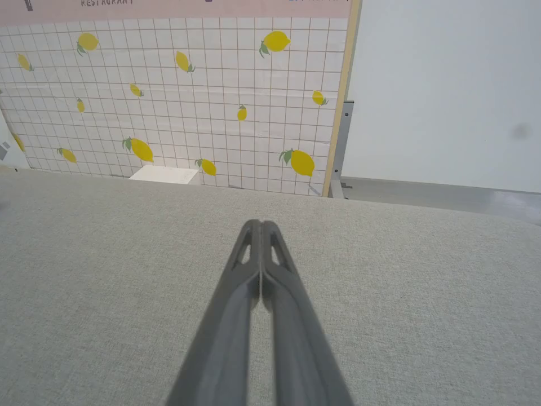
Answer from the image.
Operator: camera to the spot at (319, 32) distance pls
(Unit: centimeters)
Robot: Roughly 73.7 cm.
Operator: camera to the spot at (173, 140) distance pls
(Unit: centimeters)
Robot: Roughly 95.6 cm.
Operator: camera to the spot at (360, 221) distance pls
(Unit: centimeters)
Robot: Roughly 39.7 cm.
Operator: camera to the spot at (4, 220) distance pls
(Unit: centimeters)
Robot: Roughly 35.7 cm.
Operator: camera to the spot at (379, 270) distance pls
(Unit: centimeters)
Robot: Roughly 31.2 cm.
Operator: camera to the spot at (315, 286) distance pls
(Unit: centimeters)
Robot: Roughly 28.7 cm.
